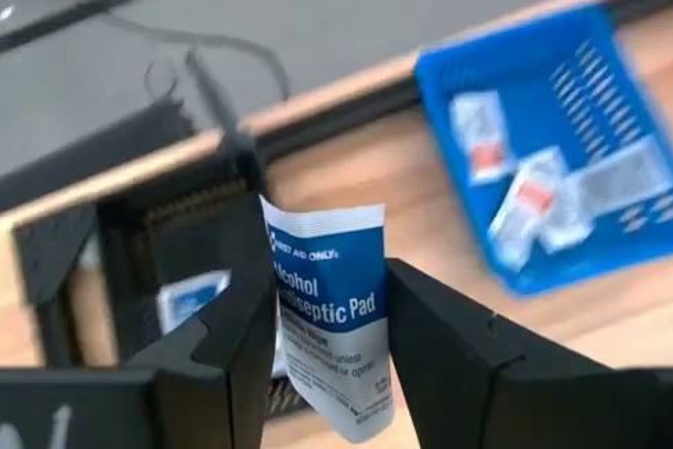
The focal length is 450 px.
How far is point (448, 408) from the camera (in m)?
0.072
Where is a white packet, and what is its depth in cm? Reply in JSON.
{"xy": [476, 109], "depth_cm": 30.9}
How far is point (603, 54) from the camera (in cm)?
26.4
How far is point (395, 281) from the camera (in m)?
0.094
